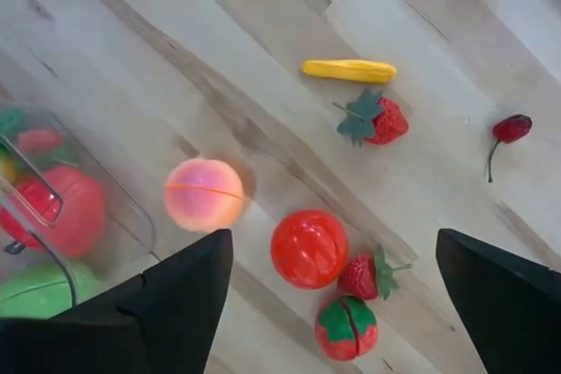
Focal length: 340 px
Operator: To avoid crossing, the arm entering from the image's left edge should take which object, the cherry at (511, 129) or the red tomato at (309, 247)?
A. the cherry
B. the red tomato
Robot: B.
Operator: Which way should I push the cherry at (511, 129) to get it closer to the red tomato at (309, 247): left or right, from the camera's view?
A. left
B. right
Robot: A.
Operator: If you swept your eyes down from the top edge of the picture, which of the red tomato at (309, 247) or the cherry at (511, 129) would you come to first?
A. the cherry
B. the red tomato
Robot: A.
